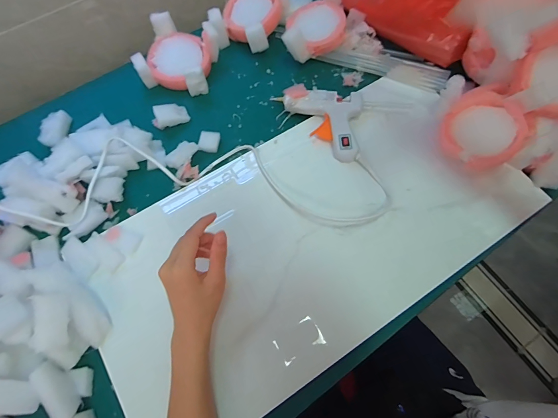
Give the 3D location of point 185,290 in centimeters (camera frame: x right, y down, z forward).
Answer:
(-9.1, 7.9, 31.0)

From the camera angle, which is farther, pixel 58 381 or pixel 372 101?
pixel 372 101

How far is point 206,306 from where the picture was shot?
1.054 feet

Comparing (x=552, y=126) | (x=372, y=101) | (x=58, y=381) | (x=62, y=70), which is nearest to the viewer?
(x=58, y=381)

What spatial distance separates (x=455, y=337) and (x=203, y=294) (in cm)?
109.0

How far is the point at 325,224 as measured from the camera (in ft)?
1.41

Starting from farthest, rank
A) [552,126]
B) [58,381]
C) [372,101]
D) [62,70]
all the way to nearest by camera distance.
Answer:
[62,70], [372,101], [552,126], [58,381]

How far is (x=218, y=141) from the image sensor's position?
0.49 metres

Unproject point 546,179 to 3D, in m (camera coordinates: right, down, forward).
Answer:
(0.368, -0.041, 0.438)

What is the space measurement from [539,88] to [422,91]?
0.15 meters

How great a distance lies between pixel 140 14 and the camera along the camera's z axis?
0.62 metres

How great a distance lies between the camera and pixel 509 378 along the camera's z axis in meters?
1.01

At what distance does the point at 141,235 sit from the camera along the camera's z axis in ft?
1.41

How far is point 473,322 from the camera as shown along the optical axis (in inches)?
43.02

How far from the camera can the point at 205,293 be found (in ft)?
1.05

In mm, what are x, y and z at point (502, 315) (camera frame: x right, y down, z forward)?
(766, 366, 1089)

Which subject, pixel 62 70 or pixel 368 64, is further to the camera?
pixel 62 70

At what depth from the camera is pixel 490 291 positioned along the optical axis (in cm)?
112.1

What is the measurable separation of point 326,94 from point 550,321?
116.1 centimetres

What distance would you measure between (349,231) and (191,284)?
0.713 feet

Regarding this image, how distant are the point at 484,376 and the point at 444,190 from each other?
94.0cm

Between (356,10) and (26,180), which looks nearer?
(26,180)

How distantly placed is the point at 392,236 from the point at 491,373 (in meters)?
0.95
